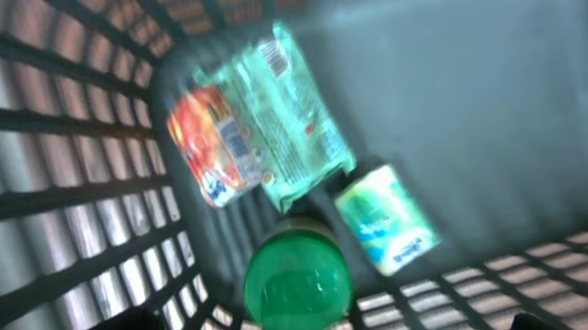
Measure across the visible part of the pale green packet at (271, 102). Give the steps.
Real size: about 11.1 cm
Endpoints: (241, 53), (320, 180)
Size in pixels = sqrt((320 - 241)^2 + (180 - 53)^2) = 150 px
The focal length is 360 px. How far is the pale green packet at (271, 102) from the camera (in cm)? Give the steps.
Distance = focal length * real size / size in pixels = 360 * 11.1 / 150 = 26.6 cm
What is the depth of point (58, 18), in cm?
17.5
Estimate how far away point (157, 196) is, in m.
0.252
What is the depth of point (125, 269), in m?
0.200
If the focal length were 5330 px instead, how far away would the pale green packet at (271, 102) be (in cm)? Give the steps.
Distance = focal length * real size / size in pixels = 5330 * 11.1 / 150 = 394.4 cm
